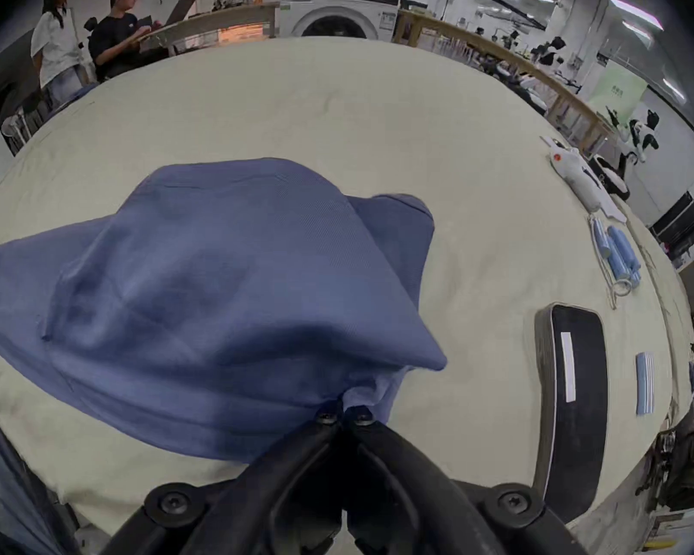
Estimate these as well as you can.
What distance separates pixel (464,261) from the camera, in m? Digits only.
0.155
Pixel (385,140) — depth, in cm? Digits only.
21.2
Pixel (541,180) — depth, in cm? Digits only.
23.8
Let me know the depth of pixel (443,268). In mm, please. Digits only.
150
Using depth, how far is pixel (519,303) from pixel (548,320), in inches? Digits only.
1.0
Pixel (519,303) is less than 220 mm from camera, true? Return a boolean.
true
